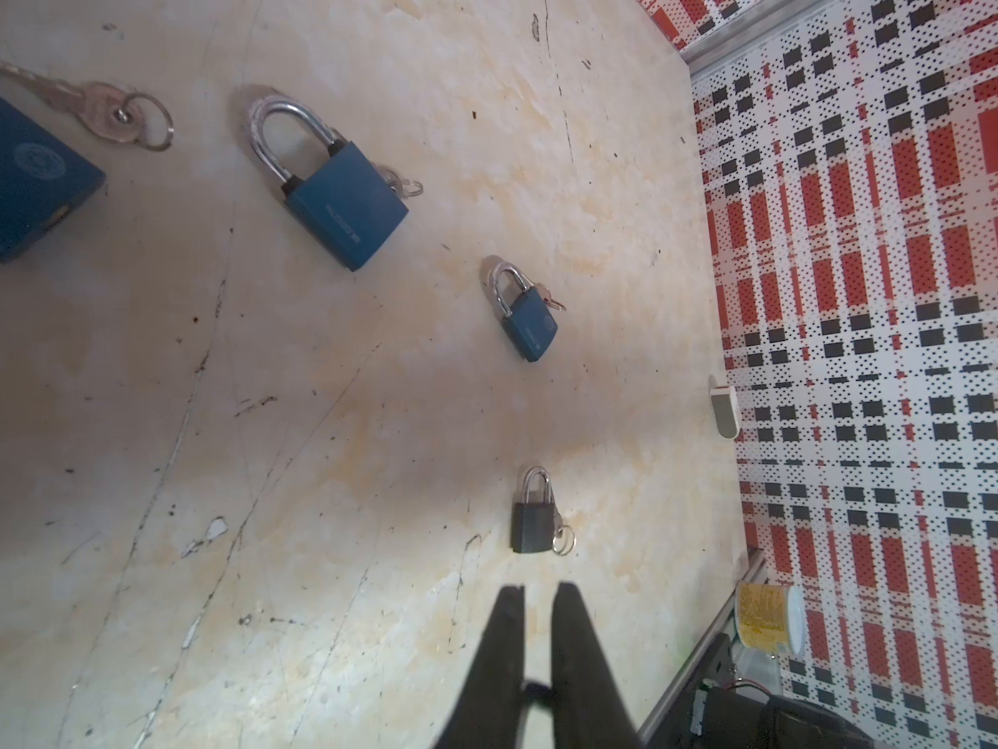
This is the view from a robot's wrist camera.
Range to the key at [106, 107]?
147 millimeters
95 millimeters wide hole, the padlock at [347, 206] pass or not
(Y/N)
Y
